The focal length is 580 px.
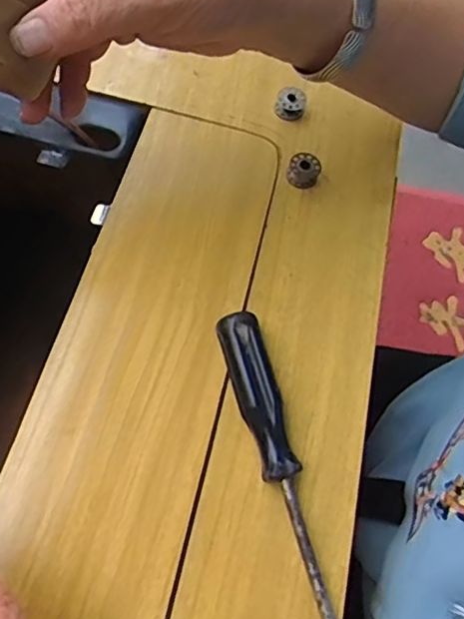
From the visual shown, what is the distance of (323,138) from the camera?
0.39 metres

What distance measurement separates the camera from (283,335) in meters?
0.34

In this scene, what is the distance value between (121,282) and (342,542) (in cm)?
17.6

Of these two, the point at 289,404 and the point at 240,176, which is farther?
the point at 240,176

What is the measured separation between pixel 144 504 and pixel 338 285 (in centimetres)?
16.3

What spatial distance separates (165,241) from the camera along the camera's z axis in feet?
1.14

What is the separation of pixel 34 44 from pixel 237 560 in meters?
0.25

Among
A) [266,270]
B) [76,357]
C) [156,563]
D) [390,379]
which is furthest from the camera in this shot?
[390,379]

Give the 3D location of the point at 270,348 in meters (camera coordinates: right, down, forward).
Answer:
(0.021, 0.021, 0.332)

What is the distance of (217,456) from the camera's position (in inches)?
12.05

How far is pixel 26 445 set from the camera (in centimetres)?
29.4

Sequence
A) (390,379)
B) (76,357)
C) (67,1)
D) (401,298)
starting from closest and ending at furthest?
1. (67,1)
2. (76,357)
3. (390,379)
4. (401,298)

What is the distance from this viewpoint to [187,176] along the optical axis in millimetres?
367

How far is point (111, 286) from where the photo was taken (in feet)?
1.08

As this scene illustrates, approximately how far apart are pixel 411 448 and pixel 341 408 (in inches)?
7.95

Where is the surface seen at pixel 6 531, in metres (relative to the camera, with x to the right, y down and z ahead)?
(-0.106, 0.103, 0.278)

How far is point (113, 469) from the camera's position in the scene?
0.964 ft

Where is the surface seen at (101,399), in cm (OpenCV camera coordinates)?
(-6.8, 4.6, 30.5)

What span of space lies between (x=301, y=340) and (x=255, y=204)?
9.2cm

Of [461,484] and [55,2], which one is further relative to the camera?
[461,484]

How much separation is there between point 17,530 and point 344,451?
0.17 meters

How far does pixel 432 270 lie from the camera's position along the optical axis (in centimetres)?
120.8

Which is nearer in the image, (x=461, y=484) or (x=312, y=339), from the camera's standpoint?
(x=461, y=484)
